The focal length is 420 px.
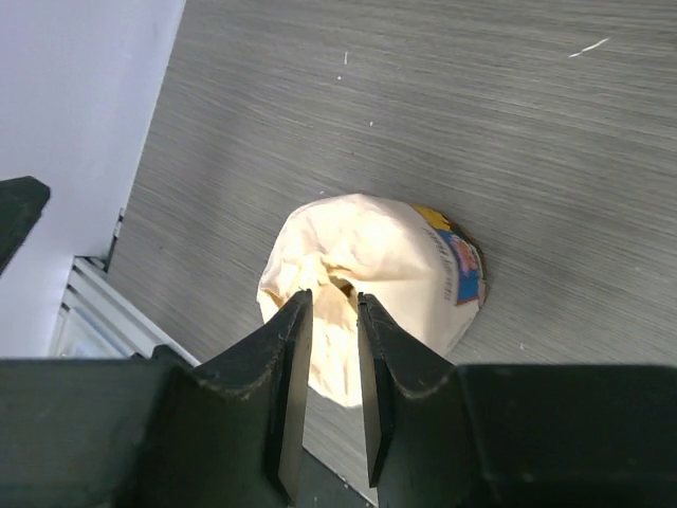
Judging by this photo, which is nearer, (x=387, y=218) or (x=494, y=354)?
(x=387, y=218)

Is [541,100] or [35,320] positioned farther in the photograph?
[35,320]

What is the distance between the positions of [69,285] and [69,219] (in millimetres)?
98

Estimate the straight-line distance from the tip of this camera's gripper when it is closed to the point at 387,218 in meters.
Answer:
0.07

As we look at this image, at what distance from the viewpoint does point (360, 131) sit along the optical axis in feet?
1.14

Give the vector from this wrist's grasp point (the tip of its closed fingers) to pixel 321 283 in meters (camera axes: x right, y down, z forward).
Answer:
(-0.006, -0.004, 0.053)

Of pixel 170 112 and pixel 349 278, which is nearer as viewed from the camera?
pixel 349 278

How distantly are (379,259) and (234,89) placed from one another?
307 mm

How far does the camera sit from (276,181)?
38.9 cm

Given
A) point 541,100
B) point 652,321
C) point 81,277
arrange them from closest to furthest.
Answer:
point 652,321
point 541,100
point 81,277

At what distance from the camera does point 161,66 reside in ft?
1.59

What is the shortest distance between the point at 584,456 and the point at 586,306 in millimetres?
272

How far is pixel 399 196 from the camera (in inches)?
12.89

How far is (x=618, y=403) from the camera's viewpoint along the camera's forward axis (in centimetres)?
3.2

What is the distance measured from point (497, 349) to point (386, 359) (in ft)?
0.76

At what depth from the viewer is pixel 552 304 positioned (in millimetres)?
272

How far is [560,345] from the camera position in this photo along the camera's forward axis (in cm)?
26.9

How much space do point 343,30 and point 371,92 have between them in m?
0.07

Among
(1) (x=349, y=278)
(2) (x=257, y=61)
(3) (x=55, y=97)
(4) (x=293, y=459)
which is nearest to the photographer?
(4) (x=293, y=459)

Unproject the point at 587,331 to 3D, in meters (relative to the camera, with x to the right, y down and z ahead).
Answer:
(0.158, 0.050, 0.262)

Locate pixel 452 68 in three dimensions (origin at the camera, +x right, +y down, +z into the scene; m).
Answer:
(0.084, -0.139, 0.308)

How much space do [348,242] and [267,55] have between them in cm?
28.2

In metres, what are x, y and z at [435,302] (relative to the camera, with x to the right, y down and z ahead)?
(0.046, 0.023, 0.198)

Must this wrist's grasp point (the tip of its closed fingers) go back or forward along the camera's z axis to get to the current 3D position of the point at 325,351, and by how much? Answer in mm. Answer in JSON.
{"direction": "forward", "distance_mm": 64}

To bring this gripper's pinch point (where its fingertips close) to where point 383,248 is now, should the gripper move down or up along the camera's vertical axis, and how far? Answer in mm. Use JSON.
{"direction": "up", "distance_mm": 20}

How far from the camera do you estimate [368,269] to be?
0.649ft

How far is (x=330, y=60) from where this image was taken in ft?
1.19
